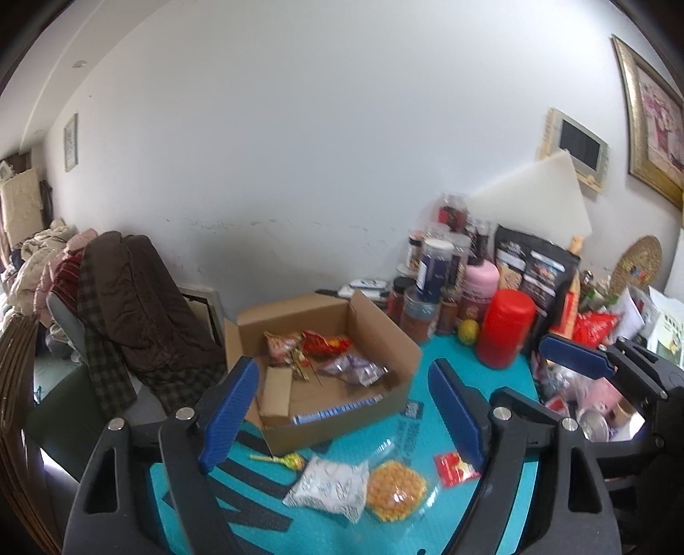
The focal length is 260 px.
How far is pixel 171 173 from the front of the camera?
0.746 meters

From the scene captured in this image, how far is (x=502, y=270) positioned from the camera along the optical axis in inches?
20.42

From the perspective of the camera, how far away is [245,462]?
30.7cm

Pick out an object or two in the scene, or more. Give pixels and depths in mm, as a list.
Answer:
- lollipop [287,460]: 302 mm
- red canister [505,329]: 427 mm
- lemon [468,331]: 528 mm
- small red packet [455,468]: 291 mm
- white packet [329,487]: 249 mm
- open cardboard box [381,329]: 449 mm

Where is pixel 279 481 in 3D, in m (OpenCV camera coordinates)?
(-0.086, 0.269, 0.286)

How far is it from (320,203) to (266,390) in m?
0.495

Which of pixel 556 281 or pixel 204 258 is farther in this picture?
pixel 204 258

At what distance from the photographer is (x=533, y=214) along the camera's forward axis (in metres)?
0.499

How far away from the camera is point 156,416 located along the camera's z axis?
1.923 ft

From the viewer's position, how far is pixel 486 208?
1.786 ft

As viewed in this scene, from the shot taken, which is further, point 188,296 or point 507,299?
point 188,296

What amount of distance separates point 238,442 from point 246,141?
29.22 inches

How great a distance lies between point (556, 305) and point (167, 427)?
0.593 metres

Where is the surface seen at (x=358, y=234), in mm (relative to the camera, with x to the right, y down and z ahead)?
(47, -145, 692)

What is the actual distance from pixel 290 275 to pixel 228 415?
0.749 m

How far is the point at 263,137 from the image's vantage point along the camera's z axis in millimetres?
623

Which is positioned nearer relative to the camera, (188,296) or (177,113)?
(177,113)

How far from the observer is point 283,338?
1.520ft
